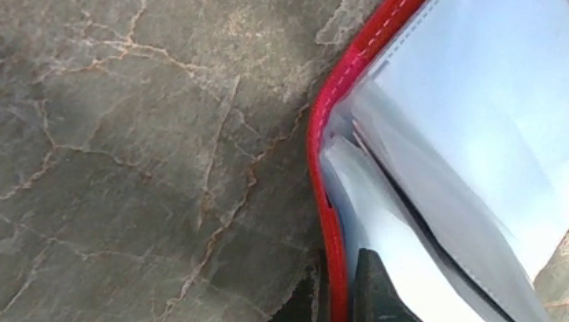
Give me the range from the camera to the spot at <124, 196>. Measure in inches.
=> 5.2 in
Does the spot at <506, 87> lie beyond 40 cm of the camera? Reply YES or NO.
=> NO
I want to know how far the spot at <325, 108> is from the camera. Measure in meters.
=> 0.144 m
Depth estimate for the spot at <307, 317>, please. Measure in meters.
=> 0.098 m
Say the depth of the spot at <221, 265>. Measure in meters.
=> 0.147 m
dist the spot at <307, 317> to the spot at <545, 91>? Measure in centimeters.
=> 10.9 cm
